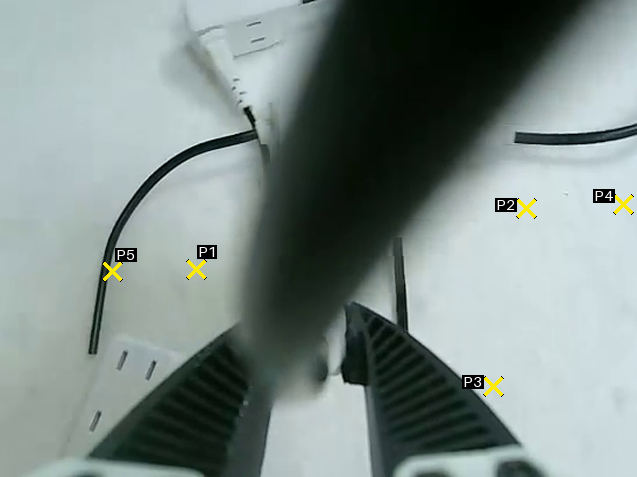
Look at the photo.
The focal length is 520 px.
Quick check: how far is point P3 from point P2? about 3.1 inches
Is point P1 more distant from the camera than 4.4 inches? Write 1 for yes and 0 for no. 1
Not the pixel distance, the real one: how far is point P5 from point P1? about 1.4 inches
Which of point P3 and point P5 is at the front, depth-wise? point P3
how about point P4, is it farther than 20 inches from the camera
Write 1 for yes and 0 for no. 0
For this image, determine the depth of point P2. about 8.8 inches
